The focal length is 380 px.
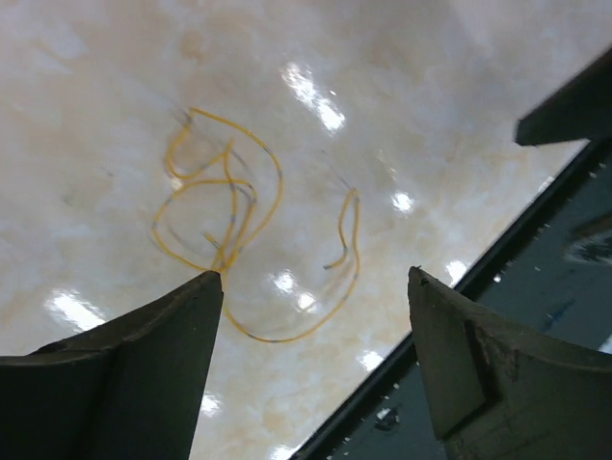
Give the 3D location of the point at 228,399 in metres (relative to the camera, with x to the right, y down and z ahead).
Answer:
(-0.045, 0.100, 0.221)

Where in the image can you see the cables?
[226, 252]

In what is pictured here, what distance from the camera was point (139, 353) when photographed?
81 millimetres

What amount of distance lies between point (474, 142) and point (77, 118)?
0.726ft

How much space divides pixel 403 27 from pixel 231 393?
0.233 meters

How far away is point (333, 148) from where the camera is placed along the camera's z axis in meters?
0.212

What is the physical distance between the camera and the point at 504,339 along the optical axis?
0.258 feet

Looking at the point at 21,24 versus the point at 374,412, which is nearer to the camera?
the point at 21,24

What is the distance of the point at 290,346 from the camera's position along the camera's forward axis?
0.226 metres

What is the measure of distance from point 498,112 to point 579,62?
0.229 feet

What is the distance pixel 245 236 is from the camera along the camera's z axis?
0.680ft

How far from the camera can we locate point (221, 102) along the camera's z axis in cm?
19.3

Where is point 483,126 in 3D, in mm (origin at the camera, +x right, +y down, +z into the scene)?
(111, -65, 234)

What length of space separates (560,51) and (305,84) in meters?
0.173

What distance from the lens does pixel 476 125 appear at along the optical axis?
0.763 feet

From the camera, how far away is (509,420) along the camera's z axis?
0.228 feet

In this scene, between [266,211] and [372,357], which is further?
[372,357]

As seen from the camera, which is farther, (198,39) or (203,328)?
(198,39)
